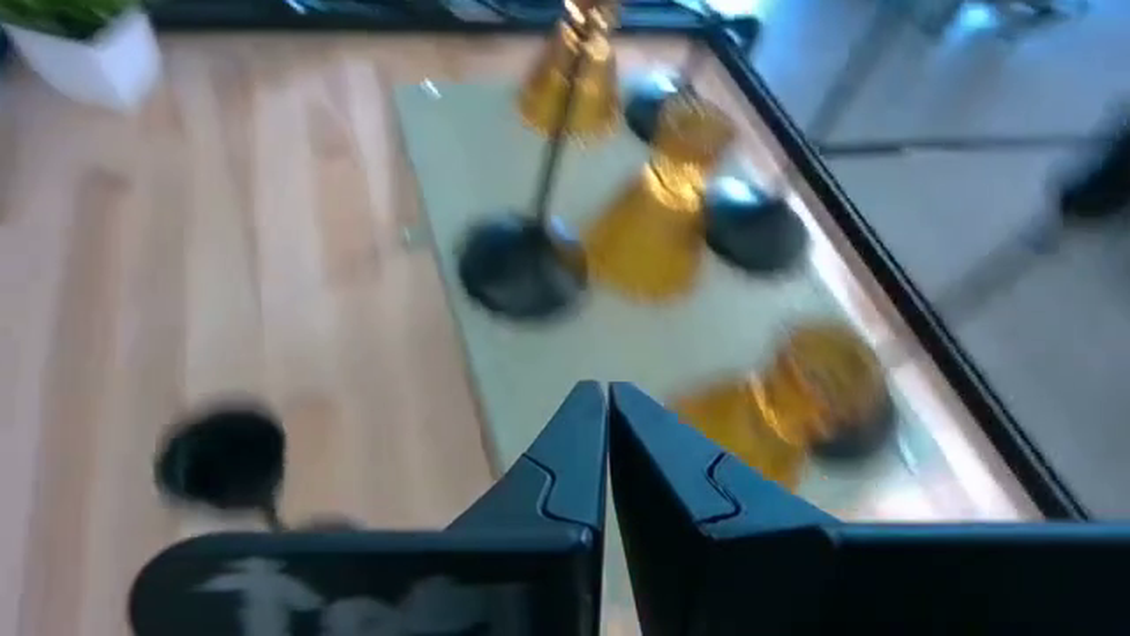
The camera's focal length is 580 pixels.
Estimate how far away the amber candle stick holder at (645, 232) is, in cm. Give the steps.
Real size: about 10.0 cm
Edge pixels: (620, 292), (723, 113)
Apparent size = sqrt((723 - 620)^2 + (292 - 113)^2) = 207 px
Depth = focal length * real size / apparent size = 580 * 10.0 / 207 = 28.0 cm
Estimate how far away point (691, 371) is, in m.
0.286
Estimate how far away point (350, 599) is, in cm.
3.4
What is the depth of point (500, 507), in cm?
6.2
